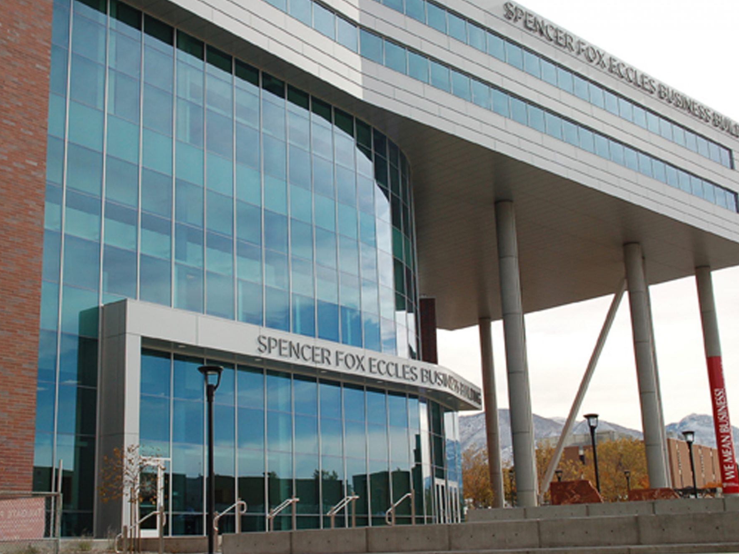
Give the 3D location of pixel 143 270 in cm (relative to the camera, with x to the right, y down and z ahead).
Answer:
(-656, -20, 2691)

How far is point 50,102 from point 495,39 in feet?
70.6

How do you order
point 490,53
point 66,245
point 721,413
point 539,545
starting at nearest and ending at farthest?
point 539,545, point 66,245, point 490,53, point 721,413

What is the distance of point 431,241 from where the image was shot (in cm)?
4914

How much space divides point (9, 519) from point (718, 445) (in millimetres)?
36762

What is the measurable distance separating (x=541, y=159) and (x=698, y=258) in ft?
53.7

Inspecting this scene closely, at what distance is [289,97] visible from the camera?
3368cm

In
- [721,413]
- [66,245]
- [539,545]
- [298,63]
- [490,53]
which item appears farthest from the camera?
[721,413]

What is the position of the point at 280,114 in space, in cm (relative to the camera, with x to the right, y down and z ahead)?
(-315, -576, 3307)

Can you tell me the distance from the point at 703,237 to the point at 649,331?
19.1 ft

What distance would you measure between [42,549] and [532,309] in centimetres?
4710

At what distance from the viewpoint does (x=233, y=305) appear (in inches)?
1159

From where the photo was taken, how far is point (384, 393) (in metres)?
35.1

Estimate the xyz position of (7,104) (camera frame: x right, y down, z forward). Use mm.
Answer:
(-9177, -4390, 23389)

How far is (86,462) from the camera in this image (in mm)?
24182

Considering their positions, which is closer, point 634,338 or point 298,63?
point 298,63

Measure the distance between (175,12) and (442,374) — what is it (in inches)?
684

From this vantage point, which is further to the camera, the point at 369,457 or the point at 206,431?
the point at 369,457

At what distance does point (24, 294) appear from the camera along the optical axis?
22659mm

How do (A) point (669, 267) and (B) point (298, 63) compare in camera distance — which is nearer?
(B) point (298, 63)

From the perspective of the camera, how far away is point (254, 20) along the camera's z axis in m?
31.0

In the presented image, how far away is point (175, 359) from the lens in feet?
88.8

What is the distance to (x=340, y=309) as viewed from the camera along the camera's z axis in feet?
111
